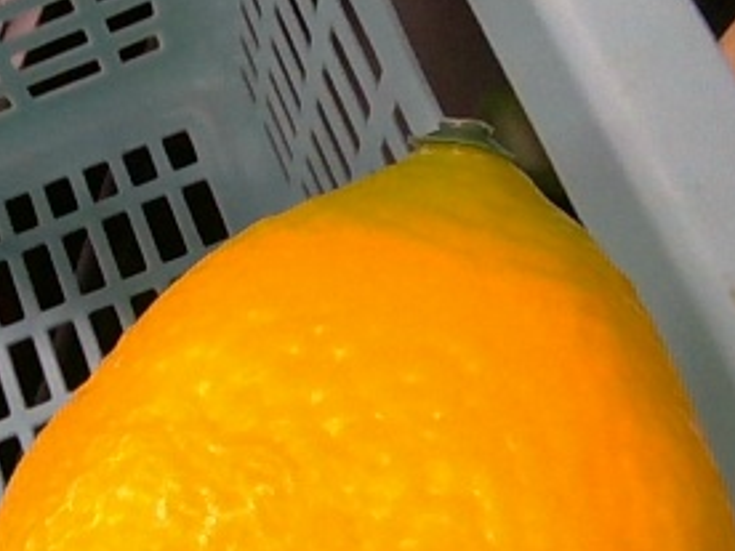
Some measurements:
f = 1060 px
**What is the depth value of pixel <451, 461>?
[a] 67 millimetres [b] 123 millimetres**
[a]

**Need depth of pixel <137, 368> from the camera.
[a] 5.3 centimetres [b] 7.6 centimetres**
[b]

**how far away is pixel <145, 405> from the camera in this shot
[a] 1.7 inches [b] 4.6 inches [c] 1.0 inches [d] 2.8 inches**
[d]

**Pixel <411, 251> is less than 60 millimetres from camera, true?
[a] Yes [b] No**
[b]

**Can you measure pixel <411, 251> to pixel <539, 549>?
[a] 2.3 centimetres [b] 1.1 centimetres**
[a]

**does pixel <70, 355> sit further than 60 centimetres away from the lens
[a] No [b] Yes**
[a]

